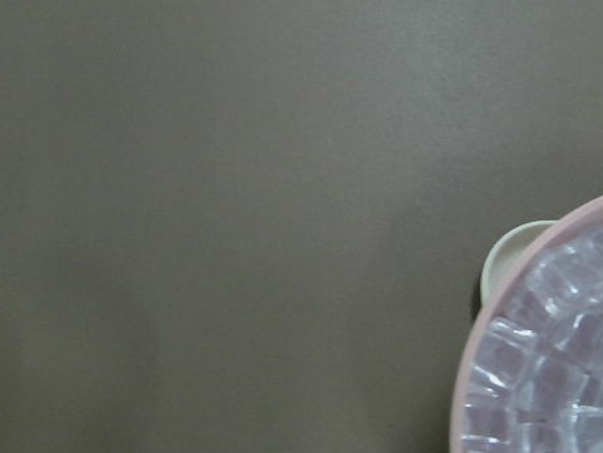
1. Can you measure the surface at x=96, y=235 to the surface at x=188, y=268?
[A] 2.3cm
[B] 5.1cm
[B] 5.1cm
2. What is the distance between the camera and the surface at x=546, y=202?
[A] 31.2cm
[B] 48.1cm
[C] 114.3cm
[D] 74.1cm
[A] 31.2cm
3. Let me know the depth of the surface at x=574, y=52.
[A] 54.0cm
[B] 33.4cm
[B] 33.4cm
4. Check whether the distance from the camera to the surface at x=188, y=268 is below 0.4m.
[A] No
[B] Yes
[B] Yes
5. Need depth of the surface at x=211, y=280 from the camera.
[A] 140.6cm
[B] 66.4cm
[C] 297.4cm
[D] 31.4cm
[D] 31.4cm
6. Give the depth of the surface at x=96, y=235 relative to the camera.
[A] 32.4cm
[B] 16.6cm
[A] 32.4cm
